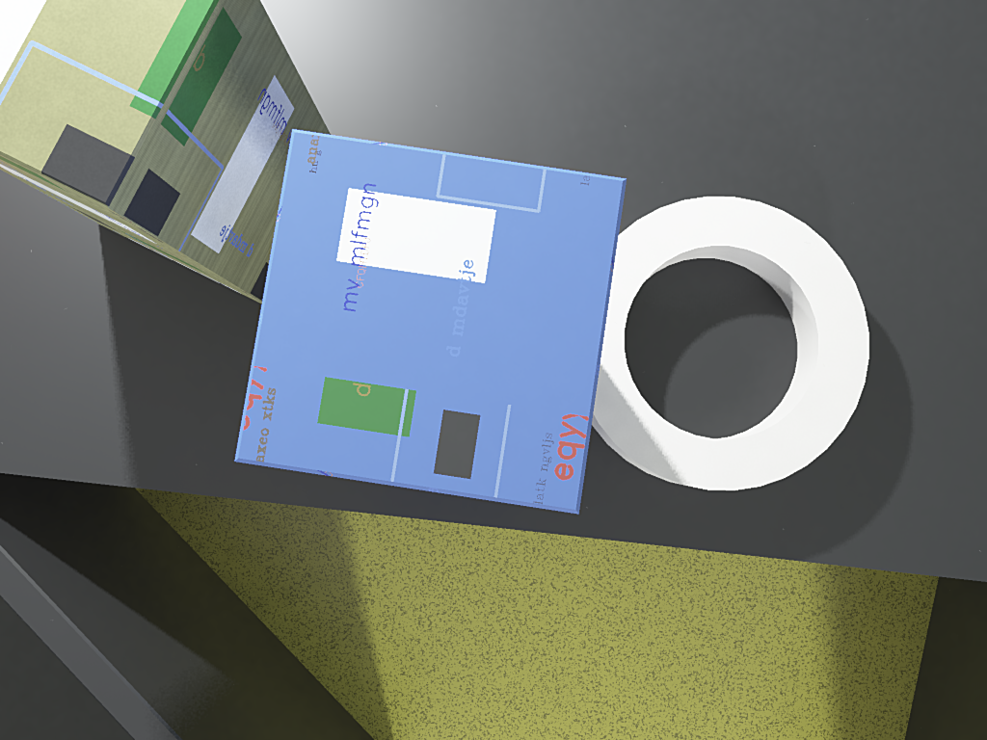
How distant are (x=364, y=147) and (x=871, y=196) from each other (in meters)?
0.274

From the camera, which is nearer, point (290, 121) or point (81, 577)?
point (290, 121)

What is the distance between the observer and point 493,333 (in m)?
0.176

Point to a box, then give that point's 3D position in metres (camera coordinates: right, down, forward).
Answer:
(433, 321), at (-0.012, -0.010, 0.176)

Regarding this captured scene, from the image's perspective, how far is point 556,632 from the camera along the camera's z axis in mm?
537

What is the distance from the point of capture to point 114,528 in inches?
18.48

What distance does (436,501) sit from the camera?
0.367 meters

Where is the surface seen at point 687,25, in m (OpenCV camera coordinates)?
(0.083, -0.148, 0.383)

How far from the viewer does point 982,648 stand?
18.71 inches

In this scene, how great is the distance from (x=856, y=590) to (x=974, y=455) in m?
0.197

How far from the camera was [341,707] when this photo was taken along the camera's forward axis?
1.729 feet

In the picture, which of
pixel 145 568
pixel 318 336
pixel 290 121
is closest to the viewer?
pixel 318 336

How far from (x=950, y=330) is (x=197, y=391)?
31.5 centimetres

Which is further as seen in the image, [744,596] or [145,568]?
[744,596]

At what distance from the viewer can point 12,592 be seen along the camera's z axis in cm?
36.4

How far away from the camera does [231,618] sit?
0.501 m

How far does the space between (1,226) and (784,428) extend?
33.1cm

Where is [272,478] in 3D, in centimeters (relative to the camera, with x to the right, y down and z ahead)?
(-9.1, 4.5, 36.8)
